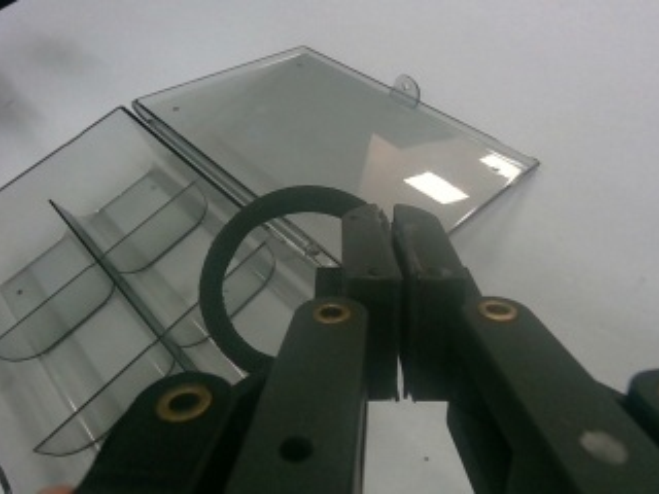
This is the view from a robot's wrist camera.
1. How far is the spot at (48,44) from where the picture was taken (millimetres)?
386
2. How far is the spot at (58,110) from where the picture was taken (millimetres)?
331
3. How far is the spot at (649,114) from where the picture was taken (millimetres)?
223
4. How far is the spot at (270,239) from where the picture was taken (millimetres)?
229
